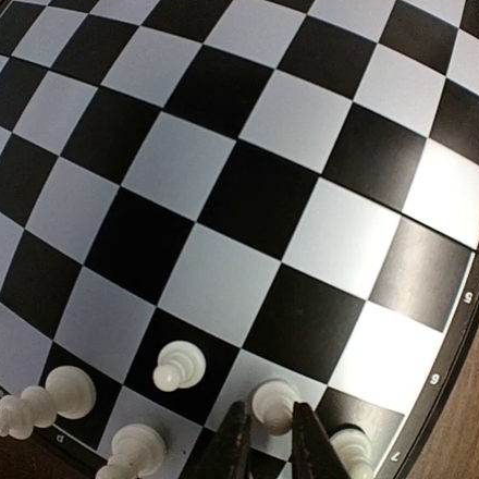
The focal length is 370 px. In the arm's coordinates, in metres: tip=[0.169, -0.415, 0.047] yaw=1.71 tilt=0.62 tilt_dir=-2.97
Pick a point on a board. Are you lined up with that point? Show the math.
Board: pixel (254, 158)
Where the gripper would land if it went straight down: (272, 408)
Error right in the picture ≈ -0.007 m
Error up in the picture ≈ 0.082 m
Picture right, in the arm's axes = (cos(yaw), sin(yaw)) = (cos(1.71), sin(1.71)) = (-0.139, 0.990)
Picture up, in the arm's axes = (-sin(yaw), cos(yaw)) = (-0.990, -0.139)
Move = error right × picture right + error up × picture up = -0.007 × (-0.139, 0.990) + 0.082 × (-0.990, -0.139) = (-0.080, -0.018) m
New position = tip + move = (0.169, -0.415) + (-0.080, -0.018) = (0.089, -0.433) m
Distance to move = √((-0.080)² + (-0.018)²) = 0.082 m
Lined up (within 0.02 m)? 0.082 ≥ 0.02, so no
